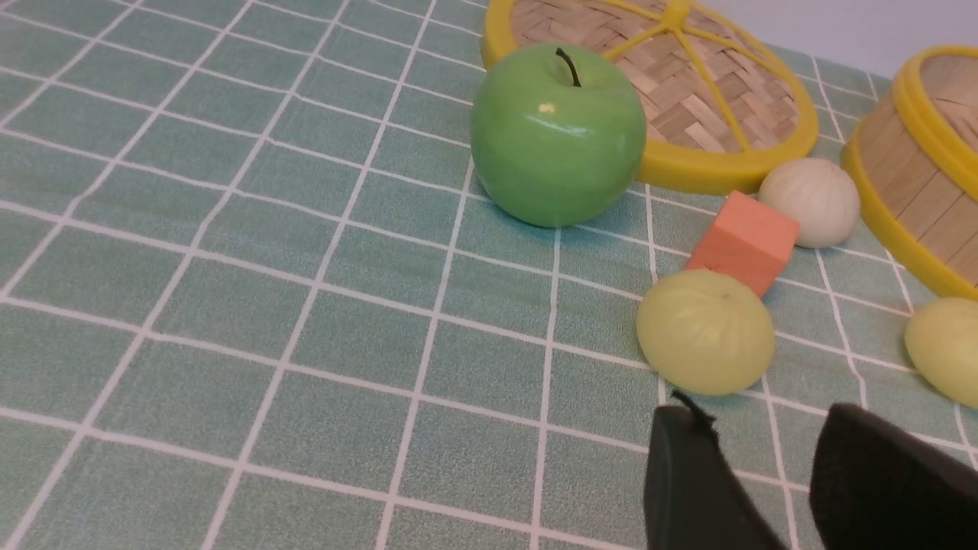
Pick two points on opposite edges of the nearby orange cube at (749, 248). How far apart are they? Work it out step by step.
Physical size ≈ 3.6 cm
Opposite edges: (709, 228), (784, 267)
Size in pixels = √((784 - 709)² + (267 - 228)²) = 85 px
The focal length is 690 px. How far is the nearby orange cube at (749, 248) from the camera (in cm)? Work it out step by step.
Depth = focal length × physical size / size in pixels = 690 × 3.6 / 85 = 29.2 cm
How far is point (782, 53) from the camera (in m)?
0.546
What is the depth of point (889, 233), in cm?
39.2
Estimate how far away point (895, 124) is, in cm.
40.1
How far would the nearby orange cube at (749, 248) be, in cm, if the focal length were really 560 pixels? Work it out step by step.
Depth = focal length × physical size / size in pixels = 560 × 3.6 / 85 = 23.7 cm
